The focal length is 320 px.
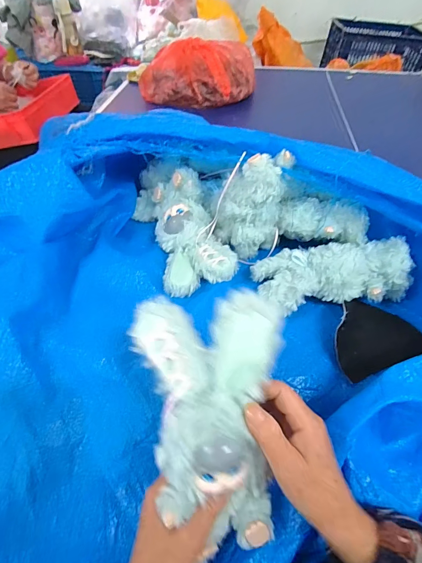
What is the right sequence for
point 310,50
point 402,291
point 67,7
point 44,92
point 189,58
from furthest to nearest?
1. point 310,50
2. point 67,7
3. point 44,92
4. point 189,58
5. point 402,291

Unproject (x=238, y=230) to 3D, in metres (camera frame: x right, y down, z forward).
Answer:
(0.044, -0.081, 0.512)

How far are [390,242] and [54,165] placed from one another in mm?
494

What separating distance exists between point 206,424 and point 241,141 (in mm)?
409

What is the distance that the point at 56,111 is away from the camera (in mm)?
1104

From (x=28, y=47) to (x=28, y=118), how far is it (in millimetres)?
659

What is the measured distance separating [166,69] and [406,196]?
2.811ft

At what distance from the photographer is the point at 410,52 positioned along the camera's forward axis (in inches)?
64.97

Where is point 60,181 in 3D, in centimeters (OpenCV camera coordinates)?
(-22.0, -14.6, 46.6)

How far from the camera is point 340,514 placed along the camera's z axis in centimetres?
24.4

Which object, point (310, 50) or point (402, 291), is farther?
point (310, 50)

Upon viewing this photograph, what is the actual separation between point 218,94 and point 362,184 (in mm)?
695

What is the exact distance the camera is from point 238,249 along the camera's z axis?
52.5cm

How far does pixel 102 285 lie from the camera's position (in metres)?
0.470

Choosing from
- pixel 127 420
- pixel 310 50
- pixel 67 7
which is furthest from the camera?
pixel 310 50

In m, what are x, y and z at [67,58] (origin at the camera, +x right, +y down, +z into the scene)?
(-0.632, -0.984, 1.407)

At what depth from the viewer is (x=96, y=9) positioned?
1.427 m

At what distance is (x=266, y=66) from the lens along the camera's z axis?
1391 mm

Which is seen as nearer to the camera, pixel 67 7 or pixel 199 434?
pixel 199 434

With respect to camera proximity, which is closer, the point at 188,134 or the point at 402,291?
the point at 402,291

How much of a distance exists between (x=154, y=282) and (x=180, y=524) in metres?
0.314

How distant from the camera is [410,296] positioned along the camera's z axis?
47.1cm

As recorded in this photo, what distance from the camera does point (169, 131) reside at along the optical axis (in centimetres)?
51.9
